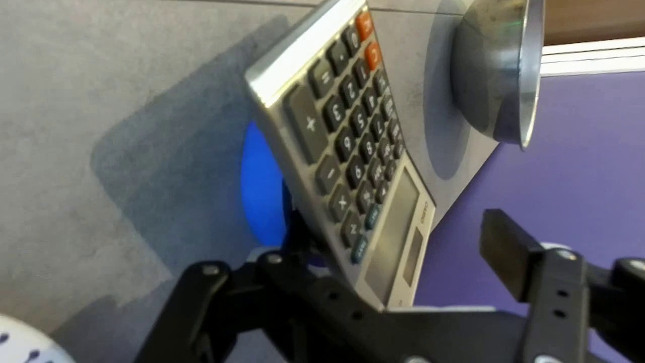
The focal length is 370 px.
> How far into the scene is the calculator seen at (360, 141), counting from the camera? (in cm) No need to be exact.
15
> what is distance of the blue tape seen at (262, 186) to the camera
(in cm) No need to be exact.
15
> Point (487, 64) is how far from the camera? (in cm) No need to be exact.
36
